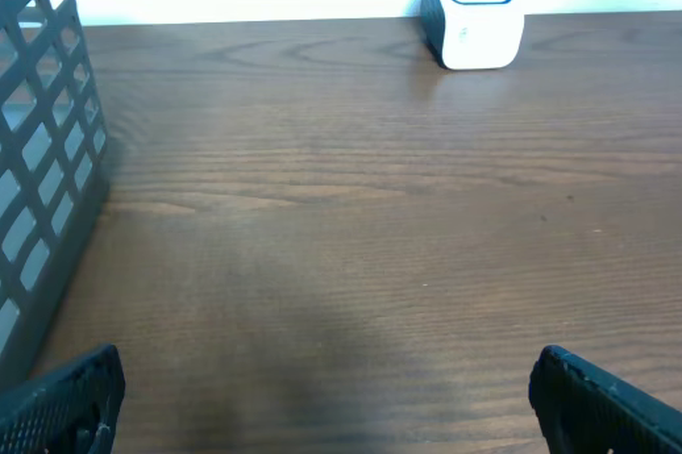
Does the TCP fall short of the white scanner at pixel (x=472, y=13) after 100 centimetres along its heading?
no
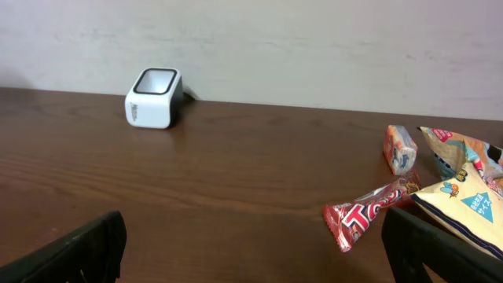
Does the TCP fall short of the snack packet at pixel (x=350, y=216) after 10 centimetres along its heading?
yes
